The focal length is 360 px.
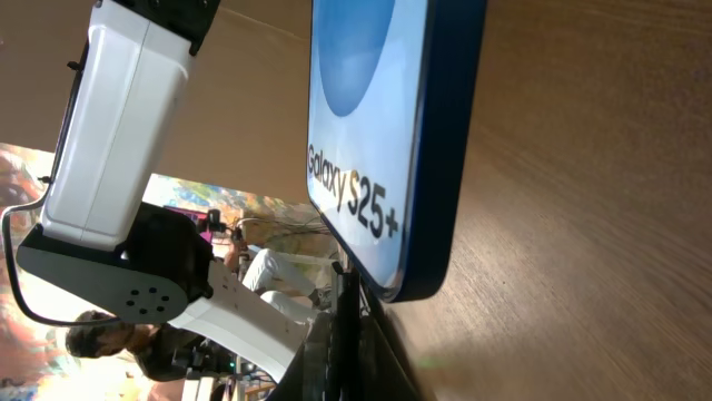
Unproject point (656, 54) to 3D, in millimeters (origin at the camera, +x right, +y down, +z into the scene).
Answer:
(248, -118, 291)

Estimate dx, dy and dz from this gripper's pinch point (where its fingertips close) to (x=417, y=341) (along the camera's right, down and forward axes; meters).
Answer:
(0.093, 0.168, 0.421)

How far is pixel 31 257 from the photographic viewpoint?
26.1 centimetres

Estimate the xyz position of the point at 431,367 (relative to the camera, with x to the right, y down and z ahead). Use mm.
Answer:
(104, 223, 480)

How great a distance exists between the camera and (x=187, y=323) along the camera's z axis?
1.172 ft

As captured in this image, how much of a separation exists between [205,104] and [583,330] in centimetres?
79.8

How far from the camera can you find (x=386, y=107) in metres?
0.055

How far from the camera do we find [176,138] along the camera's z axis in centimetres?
82.1

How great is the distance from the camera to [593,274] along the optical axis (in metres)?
0.307

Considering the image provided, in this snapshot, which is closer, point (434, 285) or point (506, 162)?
point (434, 285)

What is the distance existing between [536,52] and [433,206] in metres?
0.441

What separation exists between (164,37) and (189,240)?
199mm

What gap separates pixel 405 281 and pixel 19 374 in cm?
411.1

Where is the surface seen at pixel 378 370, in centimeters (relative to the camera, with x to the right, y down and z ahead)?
(0.5, 3.0, 6.3)

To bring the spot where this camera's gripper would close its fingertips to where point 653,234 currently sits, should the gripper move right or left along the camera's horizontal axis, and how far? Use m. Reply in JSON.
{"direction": "right", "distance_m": 0.228}

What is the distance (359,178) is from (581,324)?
0.330m

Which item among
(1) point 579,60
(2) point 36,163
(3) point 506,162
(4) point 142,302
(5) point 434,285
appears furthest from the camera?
(2) point 36,163

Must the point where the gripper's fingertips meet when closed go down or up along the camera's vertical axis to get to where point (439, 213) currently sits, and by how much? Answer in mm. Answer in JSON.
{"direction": "up", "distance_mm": 33}

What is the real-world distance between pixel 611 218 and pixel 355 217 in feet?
1.041

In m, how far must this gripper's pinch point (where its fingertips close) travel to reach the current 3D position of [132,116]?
0.224

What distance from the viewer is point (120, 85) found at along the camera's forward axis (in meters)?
0.227

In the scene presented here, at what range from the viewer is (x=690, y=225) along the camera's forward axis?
0.828 feet

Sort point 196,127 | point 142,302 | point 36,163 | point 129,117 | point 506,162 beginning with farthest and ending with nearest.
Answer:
point 36,163 > point 196,127 > point 506,162 > point 142,302 > point 129,117

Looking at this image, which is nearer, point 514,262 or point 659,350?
point 659,350

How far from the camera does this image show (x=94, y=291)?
291mm

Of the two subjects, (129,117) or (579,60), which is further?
(579,60)

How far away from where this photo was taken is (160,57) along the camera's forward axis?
224 mm
